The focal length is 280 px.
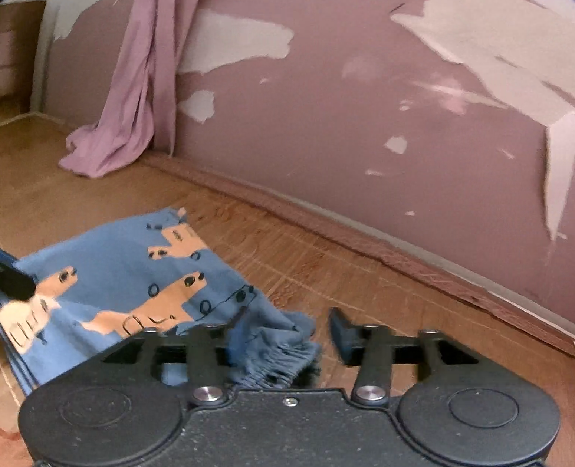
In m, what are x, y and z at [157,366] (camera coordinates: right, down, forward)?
(-0.037, 0.037, 0.066)

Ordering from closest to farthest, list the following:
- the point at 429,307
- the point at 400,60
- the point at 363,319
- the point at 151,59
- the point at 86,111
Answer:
1. the point at 363,319
2. the point at 429,307
3. the point at 400,60
4. the point at 151,59
5. the point at 86,111

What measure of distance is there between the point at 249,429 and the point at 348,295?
226mm

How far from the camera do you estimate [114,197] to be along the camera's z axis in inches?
12.44

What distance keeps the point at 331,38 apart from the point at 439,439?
42.9 cm

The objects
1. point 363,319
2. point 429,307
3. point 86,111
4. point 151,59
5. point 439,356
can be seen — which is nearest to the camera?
point 439,356

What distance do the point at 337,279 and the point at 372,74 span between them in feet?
0.90

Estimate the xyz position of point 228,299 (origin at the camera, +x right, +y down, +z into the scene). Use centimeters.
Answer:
(-4.0, 4.4, 18.0)

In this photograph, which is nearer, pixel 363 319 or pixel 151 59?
pixel 363 319

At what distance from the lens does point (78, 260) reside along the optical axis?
16.0cm

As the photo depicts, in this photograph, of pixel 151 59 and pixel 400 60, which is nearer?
pixel 400 60

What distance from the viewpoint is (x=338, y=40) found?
319 mm

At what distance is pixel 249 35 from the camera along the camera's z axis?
36.7 cm

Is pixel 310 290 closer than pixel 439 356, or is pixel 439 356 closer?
pixel 439 356

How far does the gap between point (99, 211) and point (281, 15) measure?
1.260 ft

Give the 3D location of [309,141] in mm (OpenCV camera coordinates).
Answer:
(32, -137, 394)

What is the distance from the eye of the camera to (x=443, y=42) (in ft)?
0.84

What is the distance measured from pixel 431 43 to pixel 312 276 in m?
0.34

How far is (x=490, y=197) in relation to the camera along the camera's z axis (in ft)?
0.98

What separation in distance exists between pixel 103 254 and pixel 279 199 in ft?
0.86

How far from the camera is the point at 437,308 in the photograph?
0.858ft

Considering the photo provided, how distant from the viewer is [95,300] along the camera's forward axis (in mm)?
149

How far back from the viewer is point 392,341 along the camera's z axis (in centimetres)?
8.5
